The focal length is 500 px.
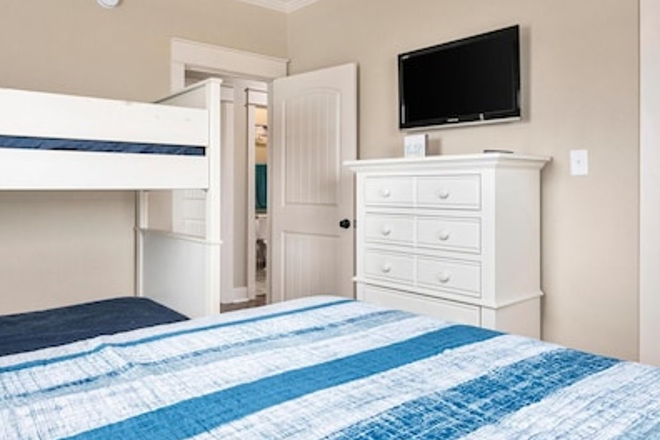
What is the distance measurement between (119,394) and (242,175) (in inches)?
170

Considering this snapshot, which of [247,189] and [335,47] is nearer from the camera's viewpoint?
[335,47]

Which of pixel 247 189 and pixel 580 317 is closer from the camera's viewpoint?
pixel 580 317

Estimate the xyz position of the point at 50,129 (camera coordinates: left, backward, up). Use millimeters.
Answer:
(1141, -1908, 371)

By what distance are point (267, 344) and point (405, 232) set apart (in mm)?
1524

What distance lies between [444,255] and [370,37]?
168 centimetres

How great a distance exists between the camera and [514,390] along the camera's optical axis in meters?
1.03

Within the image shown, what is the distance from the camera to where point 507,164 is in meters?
2.36

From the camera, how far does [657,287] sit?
7.44ft

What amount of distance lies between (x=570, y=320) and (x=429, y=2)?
195 centimetres

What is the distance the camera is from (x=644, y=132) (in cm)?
225

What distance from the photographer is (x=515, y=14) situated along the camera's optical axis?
8.64 feet

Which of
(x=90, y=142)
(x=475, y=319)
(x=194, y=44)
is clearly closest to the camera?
(x=90, y=142)

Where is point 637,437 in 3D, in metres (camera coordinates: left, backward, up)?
(-0.47, -0.85, -0.34)

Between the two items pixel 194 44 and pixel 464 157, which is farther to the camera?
pixel 194 44

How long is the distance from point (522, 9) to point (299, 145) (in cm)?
175

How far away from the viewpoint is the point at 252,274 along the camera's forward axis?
5168mm

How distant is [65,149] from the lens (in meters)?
1.95

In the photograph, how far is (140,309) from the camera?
7.49 ft

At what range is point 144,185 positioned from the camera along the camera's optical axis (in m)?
2.17

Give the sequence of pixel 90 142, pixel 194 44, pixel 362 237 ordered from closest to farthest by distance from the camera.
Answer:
pixel 90 142
pixel 362 237
pixel 194 44

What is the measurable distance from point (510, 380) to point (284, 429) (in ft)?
1.67

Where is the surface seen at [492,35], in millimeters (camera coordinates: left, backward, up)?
(-852, -2655, 983)
